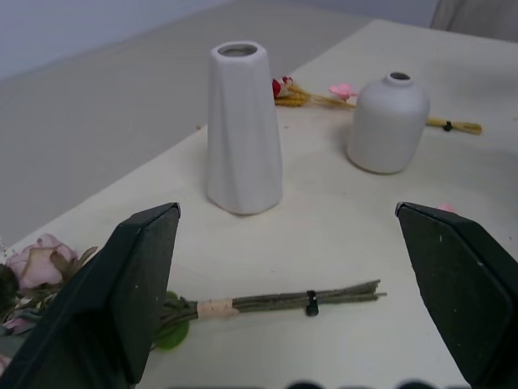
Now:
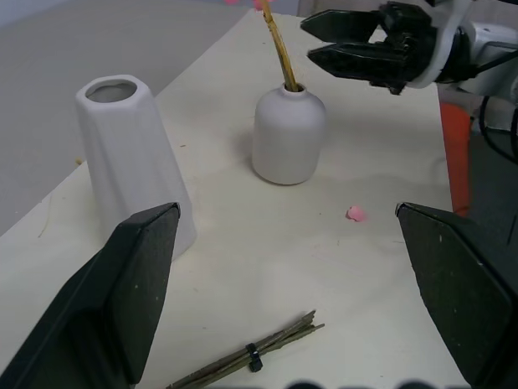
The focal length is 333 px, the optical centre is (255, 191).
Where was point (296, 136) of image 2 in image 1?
[394, 122]
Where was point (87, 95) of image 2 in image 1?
[219, 52]
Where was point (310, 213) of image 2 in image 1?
[395, 201]
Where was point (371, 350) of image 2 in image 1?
[432, 332]
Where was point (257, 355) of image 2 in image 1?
[315, 302]
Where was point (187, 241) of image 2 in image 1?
[273, 199]
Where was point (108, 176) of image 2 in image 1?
[221, 121]
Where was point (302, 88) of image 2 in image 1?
[407, 77]
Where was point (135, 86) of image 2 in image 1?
[255, 49]
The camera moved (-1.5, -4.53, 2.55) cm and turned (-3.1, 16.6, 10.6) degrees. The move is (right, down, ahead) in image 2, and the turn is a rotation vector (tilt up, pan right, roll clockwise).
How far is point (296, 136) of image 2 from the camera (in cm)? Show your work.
Same point in image 1: (394, 122)
Lens distortion: small
With the camera's turn undone = (394, 122) rotated by (3.1, -16.6, -10.6) degrees = (276, 94)
Disparity in y = 94 - 136 = -42 px
Pixels from centre = 94 - 191 = -97 px
Depth = (focal length * move down - pixels from centre * move ahead) / disparity = (333 * (-4.53) - (-97) * 2.55) / (-42) = (-1508.49 - (-247.35)) / (-42) = -1261.14 / (-42) = 30.0 cm
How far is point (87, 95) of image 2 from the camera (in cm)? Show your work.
Same point in image 1: (219, 52)
Lens distortion: small
With the camera's turn undone = (219, 52) rotated by (3.1, -16.6, -10.6) degrees = (82, 36)
Disparity in y = 36 - 95 = -59 px
Pixels from centre = 36 - 191 = -155 px
Depth = (focal length * move down - pixels from centre * move ahead) / disparity = (333 * (-4.53) - (-155) * 2.55) / (-59) = (-1508.49 - (-395.25)) / (-59) = -1113.24 / (-59) = 18.9 cm
